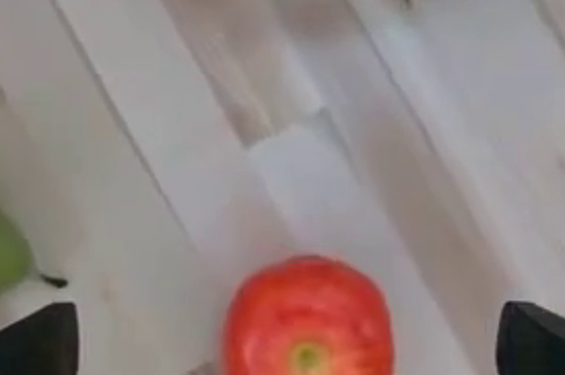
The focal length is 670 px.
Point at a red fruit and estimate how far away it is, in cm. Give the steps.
Position in the image: (310, 345)
Edges: (225, 346), (392, 346)
Size in pixels = 392 - 225 = 167 px
Actual size ~ 6.6 cm
Distance from the camera = focal length * actual size / size in pixels = 670 * 6.6 / 167 = 26.5 cm
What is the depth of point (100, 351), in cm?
32.3
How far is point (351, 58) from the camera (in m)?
0.322
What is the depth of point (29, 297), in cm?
32.3
